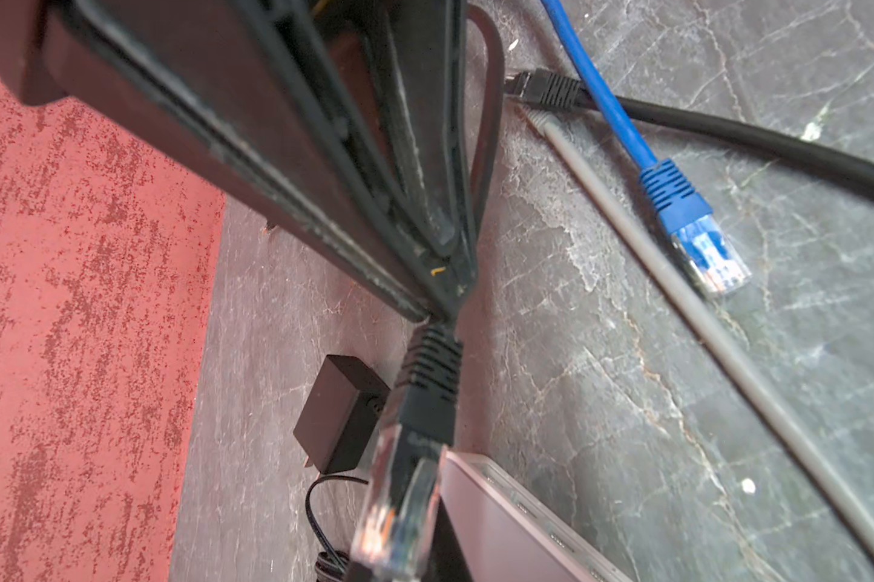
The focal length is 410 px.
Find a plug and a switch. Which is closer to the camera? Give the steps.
Plug: at (400, 515), depth ≈ 8.2 cm
Switch: at (523, 564), depth ≈ 12.7 cm
Depths: 8.2 < 12.7
Answer: plug
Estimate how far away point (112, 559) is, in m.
0.40
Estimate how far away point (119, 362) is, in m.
0.44
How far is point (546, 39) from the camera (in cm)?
20.1
